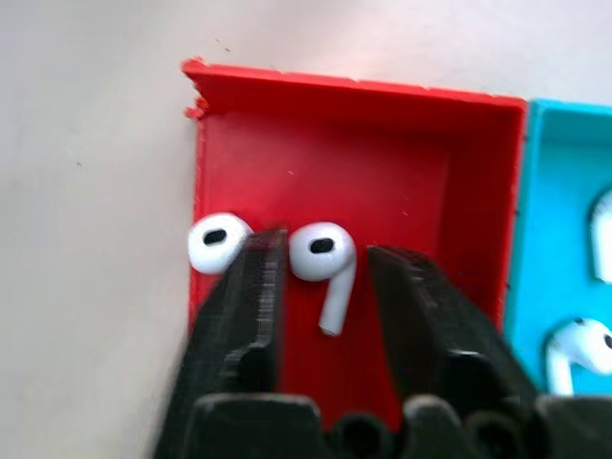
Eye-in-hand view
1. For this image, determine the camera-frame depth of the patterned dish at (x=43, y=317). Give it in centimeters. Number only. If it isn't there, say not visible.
not visible
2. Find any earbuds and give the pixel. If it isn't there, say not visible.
(x=323, y=256)
